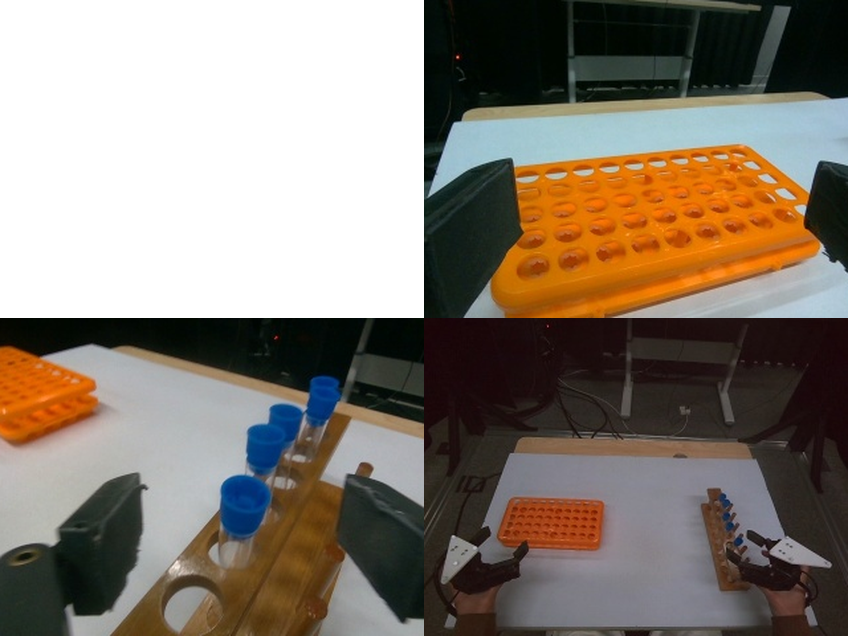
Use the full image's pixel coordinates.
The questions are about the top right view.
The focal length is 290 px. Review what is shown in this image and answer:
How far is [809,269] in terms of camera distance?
0.791 ft

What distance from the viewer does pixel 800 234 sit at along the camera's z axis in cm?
21.1

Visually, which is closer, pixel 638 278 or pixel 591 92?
pixel 638 278

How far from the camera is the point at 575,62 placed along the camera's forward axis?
5.617ft

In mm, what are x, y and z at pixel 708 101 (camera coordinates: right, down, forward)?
(153, -120, 615)

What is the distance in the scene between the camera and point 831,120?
532 millimetres

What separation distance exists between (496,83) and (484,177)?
1977 millimetres

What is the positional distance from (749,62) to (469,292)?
9.273 feet

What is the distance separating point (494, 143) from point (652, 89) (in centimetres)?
211.5

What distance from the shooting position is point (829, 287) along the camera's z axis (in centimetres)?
22.8

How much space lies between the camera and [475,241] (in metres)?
0.068

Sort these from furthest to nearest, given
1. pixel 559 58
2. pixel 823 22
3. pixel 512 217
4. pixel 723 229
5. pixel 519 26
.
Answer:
1. pixel 559 58
2. pixel 519 26
3. pixel 823 22
4. pixel 723 229
5. pixel 512 217

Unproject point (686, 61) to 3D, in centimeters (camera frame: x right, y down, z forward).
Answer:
(32.3, -61.6, 184.6)

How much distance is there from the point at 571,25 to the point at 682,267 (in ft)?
5.315

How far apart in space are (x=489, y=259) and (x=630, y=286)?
0.397ft

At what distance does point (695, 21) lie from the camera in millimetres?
1728

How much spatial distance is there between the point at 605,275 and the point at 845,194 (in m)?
0.131

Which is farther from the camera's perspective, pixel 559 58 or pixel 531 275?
pixel 559 58

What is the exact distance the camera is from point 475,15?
1.613 meters

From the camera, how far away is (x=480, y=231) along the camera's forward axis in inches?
2.73

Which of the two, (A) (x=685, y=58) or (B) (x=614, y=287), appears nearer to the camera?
(B) (x=614, y=287)

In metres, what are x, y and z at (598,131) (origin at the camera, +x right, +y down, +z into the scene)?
(-0.053, -0.039, 0.416)

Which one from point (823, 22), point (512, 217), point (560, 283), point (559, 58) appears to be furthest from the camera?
point (559, 58)
